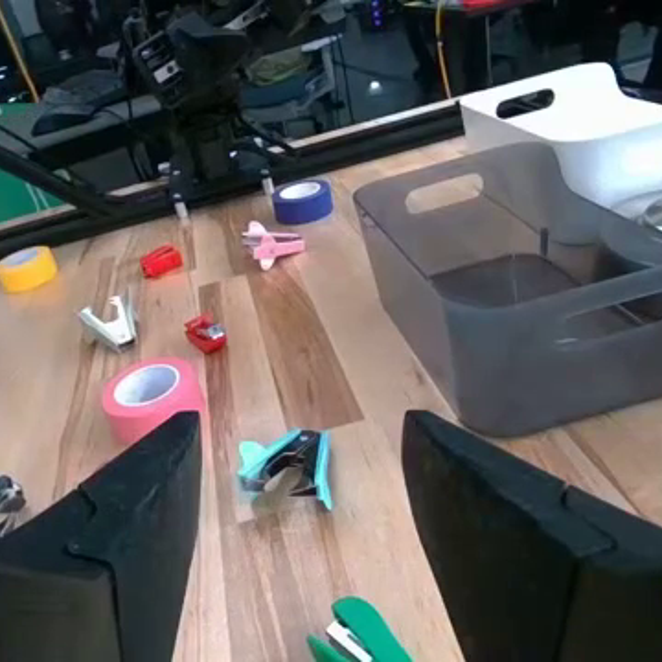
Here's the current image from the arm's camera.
fingertips to the small stapler at pixel (298, 451) (centimetres) = 20
depth to the pink tape roll (centimetres) = 38
the pink tape roll left-right relation to gripper = left
